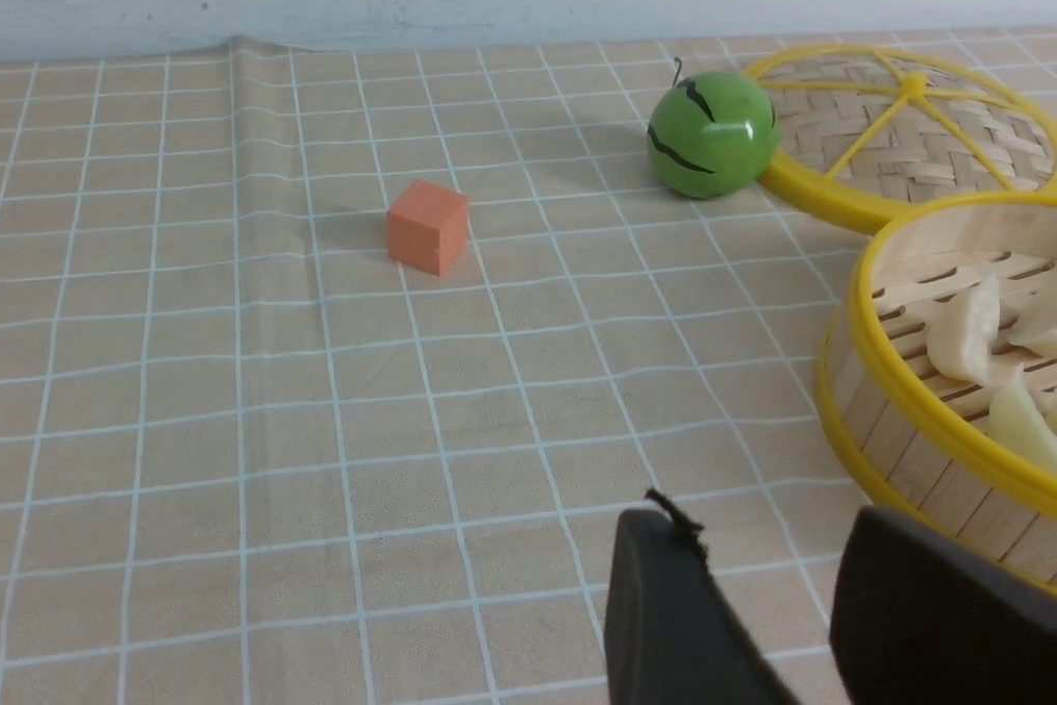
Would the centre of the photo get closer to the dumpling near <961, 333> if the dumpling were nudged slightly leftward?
Yes.
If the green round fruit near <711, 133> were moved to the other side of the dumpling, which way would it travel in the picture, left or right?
Right.
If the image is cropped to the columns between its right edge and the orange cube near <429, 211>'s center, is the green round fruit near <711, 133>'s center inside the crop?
Yes.
